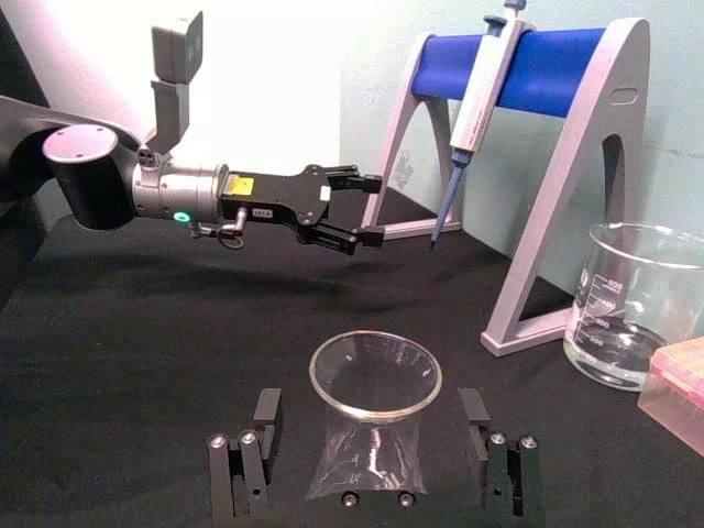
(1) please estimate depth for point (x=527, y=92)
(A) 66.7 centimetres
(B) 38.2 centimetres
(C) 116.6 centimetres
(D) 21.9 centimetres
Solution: B
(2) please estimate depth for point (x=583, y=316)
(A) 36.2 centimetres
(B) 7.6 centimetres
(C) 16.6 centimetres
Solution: A
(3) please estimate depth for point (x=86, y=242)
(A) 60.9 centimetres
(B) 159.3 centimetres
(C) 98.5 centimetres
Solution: A
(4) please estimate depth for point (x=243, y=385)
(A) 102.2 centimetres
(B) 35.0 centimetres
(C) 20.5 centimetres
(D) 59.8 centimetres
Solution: B
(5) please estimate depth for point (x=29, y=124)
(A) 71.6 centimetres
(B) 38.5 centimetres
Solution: B
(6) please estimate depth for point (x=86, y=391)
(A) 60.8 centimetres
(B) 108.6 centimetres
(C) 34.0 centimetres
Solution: C
